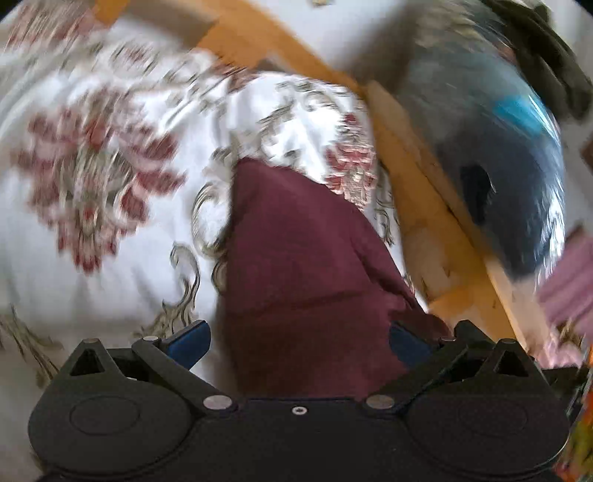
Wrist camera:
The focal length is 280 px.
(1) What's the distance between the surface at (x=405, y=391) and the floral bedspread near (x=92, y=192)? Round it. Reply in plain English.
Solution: Close to 24 cm.
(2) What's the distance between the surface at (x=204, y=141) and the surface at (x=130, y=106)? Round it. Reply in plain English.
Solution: Close to 9 cm.
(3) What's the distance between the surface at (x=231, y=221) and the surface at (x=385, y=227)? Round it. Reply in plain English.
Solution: Close to 31 cm.
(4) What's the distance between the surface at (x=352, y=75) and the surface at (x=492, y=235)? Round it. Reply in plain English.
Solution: Close to 51 cm.
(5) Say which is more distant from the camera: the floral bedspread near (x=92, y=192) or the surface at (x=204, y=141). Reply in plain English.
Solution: The surface at (x=204, y=141).
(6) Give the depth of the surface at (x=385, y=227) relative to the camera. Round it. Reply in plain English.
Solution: It's 49 cm away.
